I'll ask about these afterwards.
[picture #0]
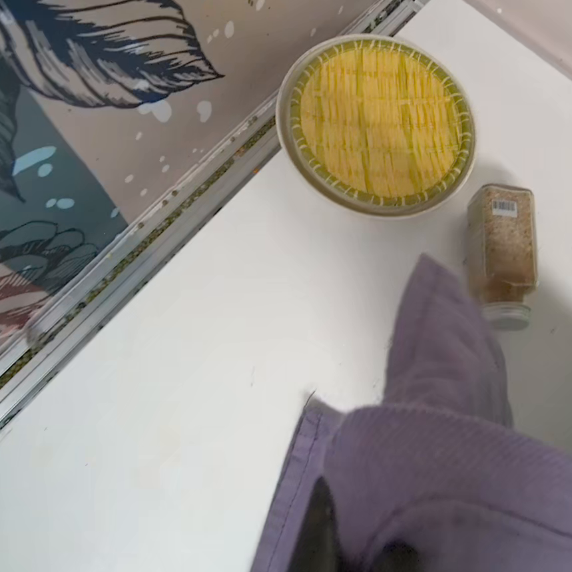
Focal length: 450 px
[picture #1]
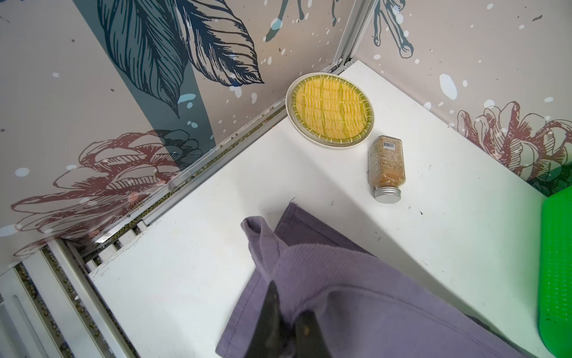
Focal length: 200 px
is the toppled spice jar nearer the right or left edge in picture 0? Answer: Right.
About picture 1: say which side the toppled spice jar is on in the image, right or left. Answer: Right.
